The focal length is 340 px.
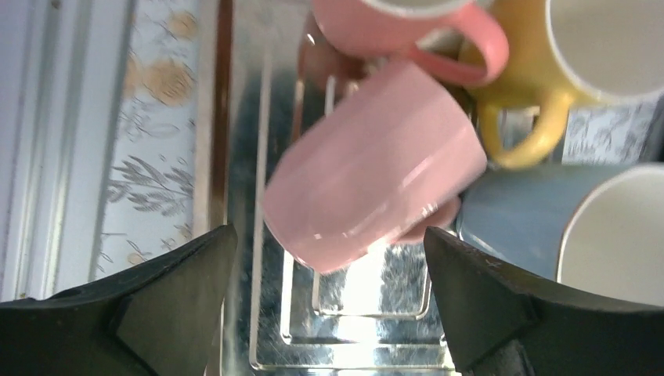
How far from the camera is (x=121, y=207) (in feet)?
0.749

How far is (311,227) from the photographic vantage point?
16.8cm

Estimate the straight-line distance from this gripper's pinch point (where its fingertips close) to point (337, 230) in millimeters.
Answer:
18

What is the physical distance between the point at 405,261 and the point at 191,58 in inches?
8.10

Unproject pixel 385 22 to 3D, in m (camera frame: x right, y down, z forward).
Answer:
(0.021, -0.070, 0.138)

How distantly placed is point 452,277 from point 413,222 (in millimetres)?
61

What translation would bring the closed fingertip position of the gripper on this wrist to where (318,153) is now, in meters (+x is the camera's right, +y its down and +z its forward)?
(-0.006, -0.038, 0.020)

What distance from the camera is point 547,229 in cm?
14.7

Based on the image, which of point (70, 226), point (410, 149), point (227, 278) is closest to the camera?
point (227, 278)

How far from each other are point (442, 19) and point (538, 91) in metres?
0.060

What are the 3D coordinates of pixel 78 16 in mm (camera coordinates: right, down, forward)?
(-173, -119, 226)

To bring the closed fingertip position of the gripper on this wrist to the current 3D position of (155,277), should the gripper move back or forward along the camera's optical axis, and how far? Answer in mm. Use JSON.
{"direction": "back", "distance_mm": 62}

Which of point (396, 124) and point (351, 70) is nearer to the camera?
point (396, 124)

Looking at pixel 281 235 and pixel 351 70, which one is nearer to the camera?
pixel 281 235

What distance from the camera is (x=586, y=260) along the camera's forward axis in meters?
0.183

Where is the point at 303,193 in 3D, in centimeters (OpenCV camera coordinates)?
(-1.5, 0.1, 16.8)

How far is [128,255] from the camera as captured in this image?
23.3 centimetres

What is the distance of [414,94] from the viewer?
160 millimetres

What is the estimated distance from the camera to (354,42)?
174 mm

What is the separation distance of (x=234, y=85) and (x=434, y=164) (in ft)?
0.470

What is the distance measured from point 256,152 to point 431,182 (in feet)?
0.403

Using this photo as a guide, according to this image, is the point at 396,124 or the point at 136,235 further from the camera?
the point at 136,235

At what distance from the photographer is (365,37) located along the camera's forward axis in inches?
6.33

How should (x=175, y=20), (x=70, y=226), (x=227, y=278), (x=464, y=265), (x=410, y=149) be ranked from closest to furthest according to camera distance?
(x=464, y=265)
(x=227, y=278)
(x=410, y=149)
(x=175, y=20)
(x=70, y=226)

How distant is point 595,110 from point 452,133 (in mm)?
177

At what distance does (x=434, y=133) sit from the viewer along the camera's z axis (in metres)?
0.158

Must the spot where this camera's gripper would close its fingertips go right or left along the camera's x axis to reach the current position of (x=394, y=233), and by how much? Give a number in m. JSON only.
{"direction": "right", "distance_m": 0.033}
